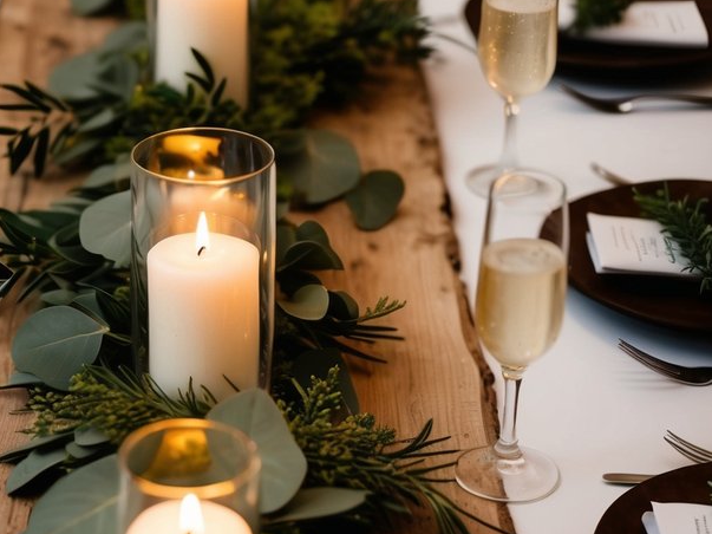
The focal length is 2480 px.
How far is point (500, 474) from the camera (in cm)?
177.1
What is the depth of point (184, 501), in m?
1.507
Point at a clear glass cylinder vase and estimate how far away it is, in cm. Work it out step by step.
Pixel: (203, 261)
Endpoints: (200, 129), (203, 396)
Size in pixels = √((203 − 200)² + (396 − 129)²) = 267 px
Physical size ≈ 18.7 cm
Depth = focal length × physical size / size in pixels = 2480 × 18.7 / 267 = 173.7 cm
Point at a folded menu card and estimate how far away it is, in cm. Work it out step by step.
Pixel: (646, 24)
Endpoints: (559, 19), (706, 28)
Size in pixels = √((706 − 559)² + (28 − 19)²) = 147 px
Physical size ≈ 13.9 cm
Depth = focal length × physical size / size in pixels = 2480 × 13.9 / 147 = 234.5 cm
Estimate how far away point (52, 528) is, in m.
1.584
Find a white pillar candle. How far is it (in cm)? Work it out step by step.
Pixel: (204, 312)
Endpoints: (201, 216), (216, 397)
Size in pixels = √((216 − 201)² + (397 − 216)²) = 182 px
Physical size ≈ 12.7 cm
Depth = focal length × physical size / size in pixels = 2480 × 12.7 / 182 = 173.1 cm
